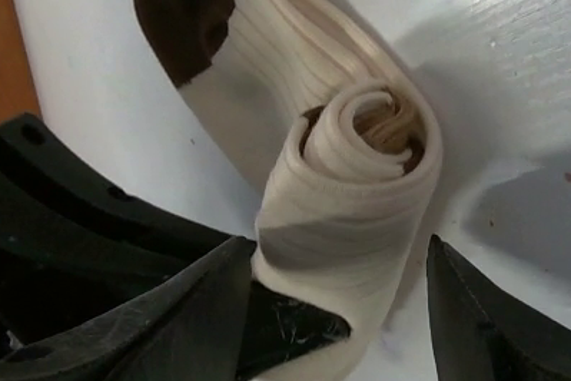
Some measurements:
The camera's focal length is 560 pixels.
### Tell me the distance from the camera to the white sock seen at <342, 206>. Answer in centimeters. Format: JSON
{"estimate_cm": 13.6}

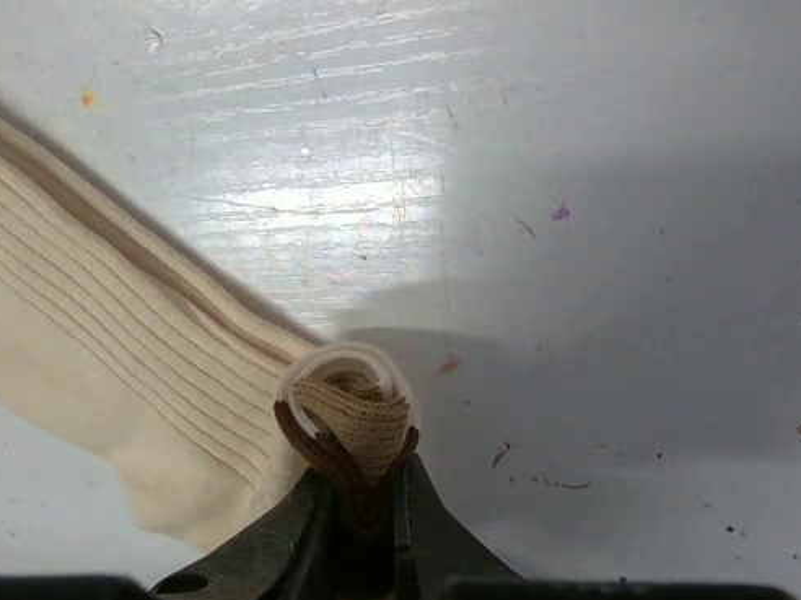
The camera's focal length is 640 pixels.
### Tell me the distance from the camera to the cream sock seen at <0, 267>. Answer in centimeters. Format: JSON
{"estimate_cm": 15.8}

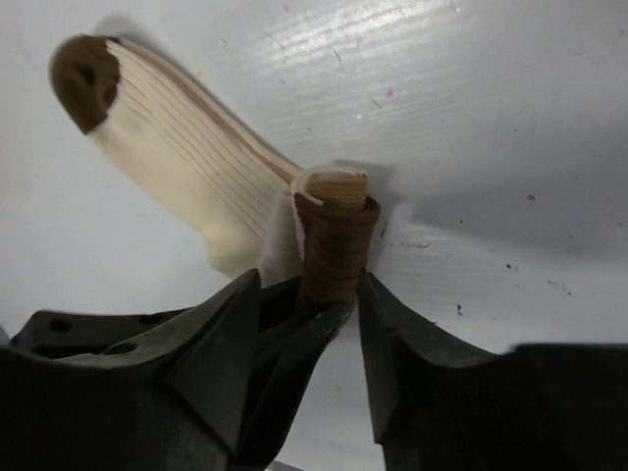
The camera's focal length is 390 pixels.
### Tell me the distance from the camera to the sock seen at <155, 125>. Answer in centimeters. Format: JSON
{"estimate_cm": 21.3}

